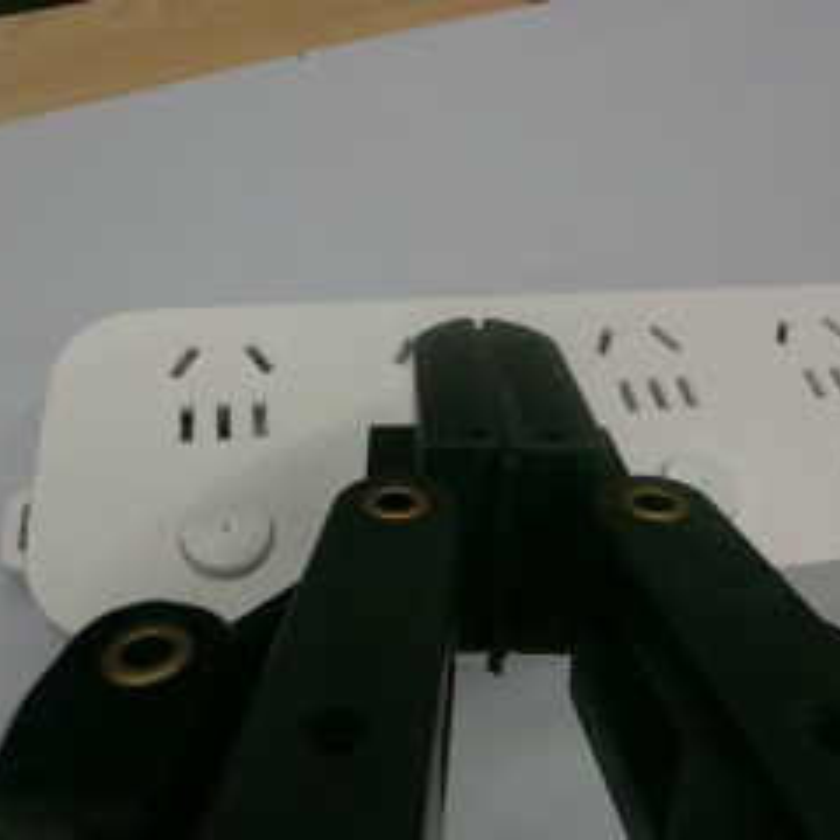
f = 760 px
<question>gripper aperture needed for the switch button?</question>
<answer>about 14mm</answer>
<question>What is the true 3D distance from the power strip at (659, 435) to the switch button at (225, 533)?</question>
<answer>about 83mm</answer>
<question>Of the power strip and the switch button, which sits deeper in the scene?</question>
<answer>the power strip</answer>
